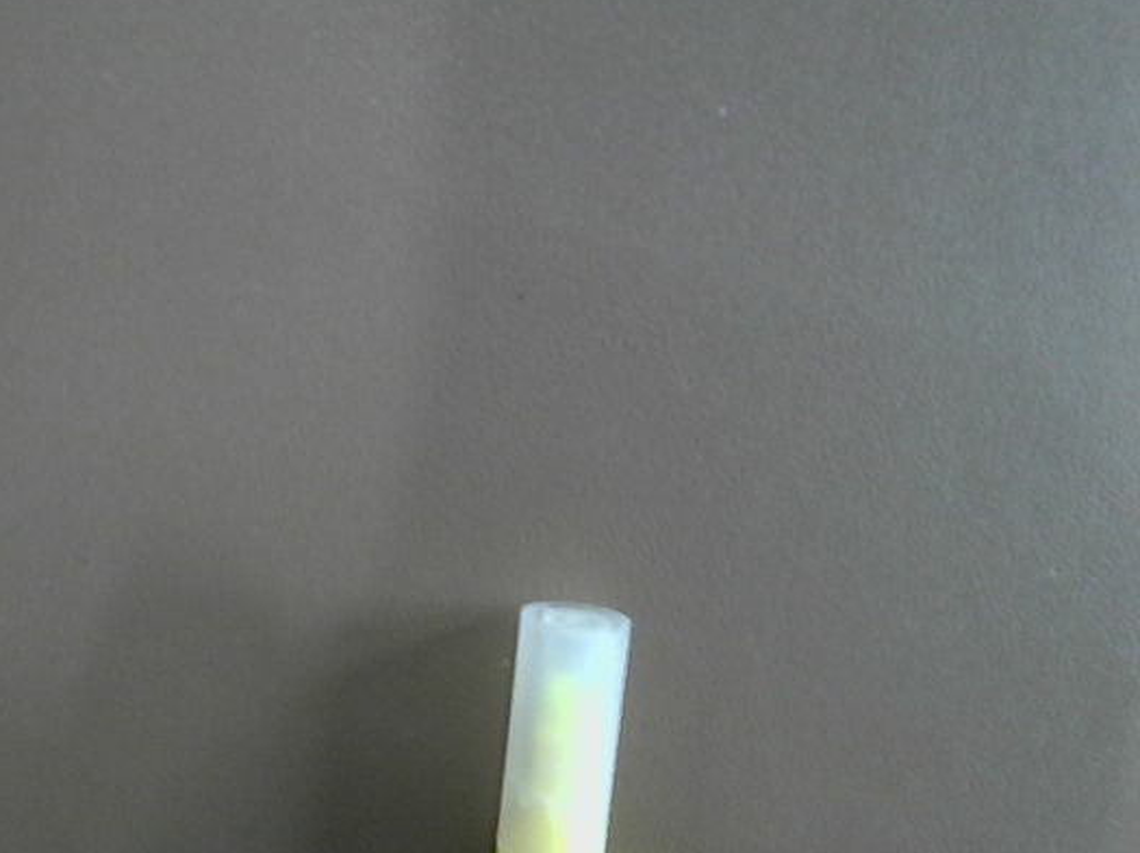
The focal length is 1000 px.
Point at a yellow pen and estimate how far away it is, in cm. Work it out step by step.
Position in the image: (572, 645)
Edge pixels: (505, 787), (609, 799)
Span in pixels = √((609 - 505)² + (799 - 787)²) = 105 px
Real span ≈ 1.5 cm
Depth = focal length × real span / span in pixels = 1000 × 1.5 / 105 = 14.3 cm
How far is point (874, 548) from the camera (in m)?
0.15
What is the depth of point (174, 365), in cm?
14.2
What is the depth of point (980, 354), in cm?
14.5
